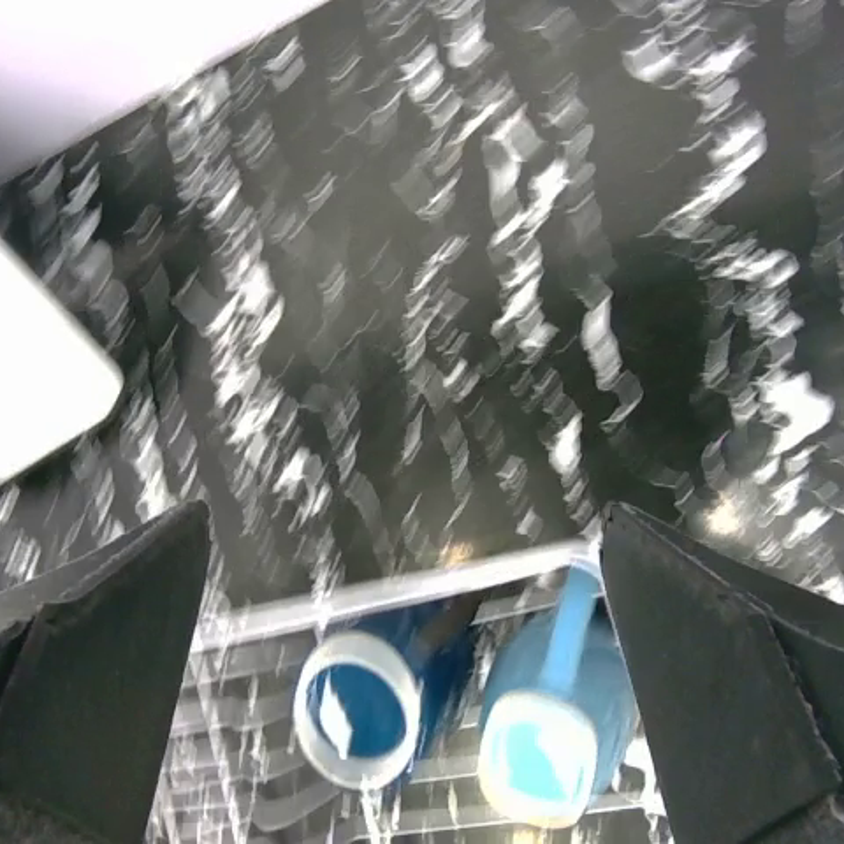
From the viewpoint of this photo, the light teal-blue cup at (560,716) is 0.303 metres away.
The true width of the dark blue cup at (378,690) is 0.096 metres.
